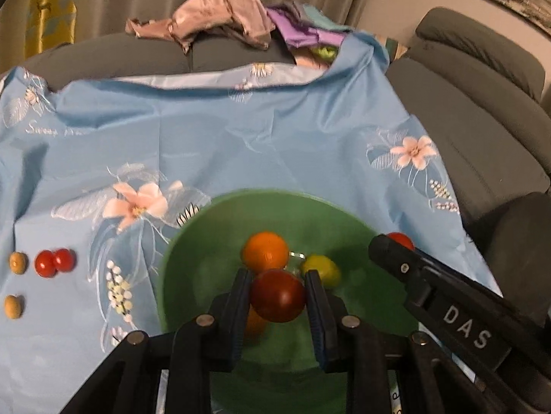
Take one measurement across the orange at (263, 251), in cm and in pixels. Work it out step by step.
Real size: about 4.8 cm
Opposite edges: (241, 256), (288, 246)
Size in pixels = sqrt((288 - 241)^2 + (256 - 246)^2) = 48 px
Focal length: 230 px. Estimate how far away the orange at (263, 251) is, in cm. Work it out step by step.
Depth = focal length * real size / size in pixels = 230 * 4.8 / 48 = 23.0 cm
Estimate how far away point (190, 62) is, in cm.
42.8
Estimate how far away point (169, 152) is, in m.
0.340
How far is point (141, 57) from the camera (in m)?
0.357
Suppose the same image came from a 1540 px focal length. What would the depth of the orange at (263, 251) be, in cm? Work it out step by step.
Depth = focal length * real size / size in pixels = 1540 * 4.8 / 48 = 154.0 cm
